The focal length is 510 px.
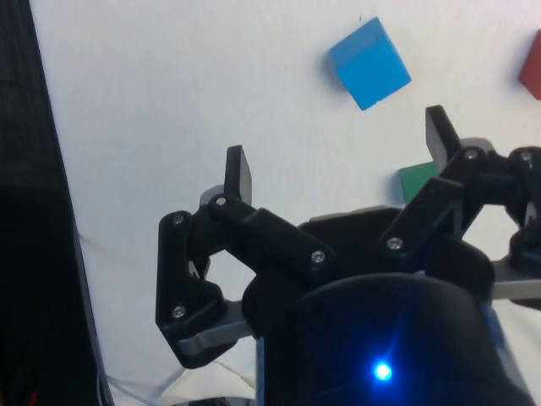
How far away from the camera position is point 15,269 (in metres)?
1.41

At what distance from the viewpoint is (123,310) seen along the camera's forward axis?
70.9 cm

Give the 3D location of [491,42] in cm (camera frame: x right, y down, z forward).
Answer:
(20.0, -15.5, 47.4)

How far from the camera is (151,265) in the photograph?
65.8cm

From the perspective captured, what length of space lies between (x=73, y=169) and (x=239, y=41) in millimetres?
237

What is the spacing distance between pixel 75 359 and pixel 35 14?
838mm

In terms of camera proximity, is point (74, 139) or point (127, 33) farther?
point (74, 139)

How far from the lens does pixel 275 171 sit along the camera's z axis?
565 mm

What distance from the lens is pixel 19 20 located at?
1261 mm

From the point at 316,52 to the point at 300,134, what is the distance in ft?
0.29

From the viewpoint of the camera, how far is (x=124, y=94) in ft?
1.68

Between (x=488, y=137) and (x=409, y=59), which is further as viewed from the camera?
(x=488, y=137)

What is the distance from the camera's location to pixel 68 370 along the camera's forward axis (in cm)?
109.2

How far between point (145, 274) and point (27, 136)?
3.285 ft

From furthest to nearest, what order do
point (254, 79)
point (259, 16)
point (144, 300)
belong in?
point (144, 300) → point (254, 79) → point (259, 16)

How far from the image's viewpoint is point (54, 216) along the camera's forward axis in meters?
1.52

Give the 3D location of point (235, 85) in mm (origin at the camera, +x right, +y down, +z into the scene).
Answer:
(-36, -124, 505)

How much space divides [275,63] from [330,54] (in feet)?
0.17

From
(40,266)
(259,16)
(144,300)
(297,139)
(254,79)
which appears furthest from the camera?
(40,266)

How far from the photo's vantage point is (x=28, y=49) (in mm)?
1304

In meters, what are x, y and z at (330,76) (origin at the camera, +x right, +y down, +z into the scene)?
(0.057, -0.131, 0.497)

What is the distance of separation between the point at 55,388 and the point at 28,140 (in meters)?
0.74

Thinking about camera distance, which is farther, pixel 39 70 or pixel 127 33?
pixel 39 70
